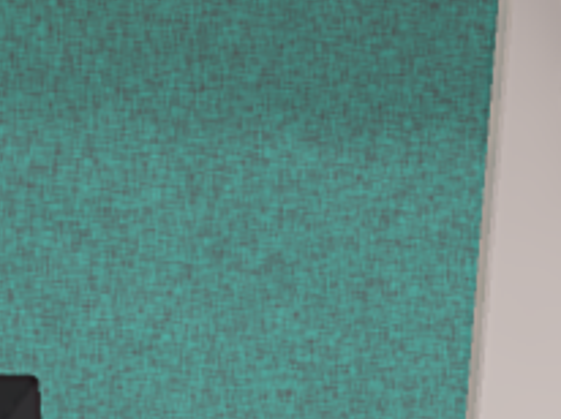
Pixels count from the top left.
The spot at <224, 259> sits 113 cm from the camera.
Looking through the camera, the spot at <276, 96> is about 108 cm away.
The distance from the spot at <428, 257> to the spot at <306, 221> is 15 cm.
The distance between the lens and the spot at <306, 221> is 111 cm.
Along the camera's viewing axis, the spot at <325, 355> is 115 cm out.
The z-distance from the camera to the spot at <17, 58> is 109 cm.
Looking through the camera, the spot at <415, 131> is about 108 cm away.
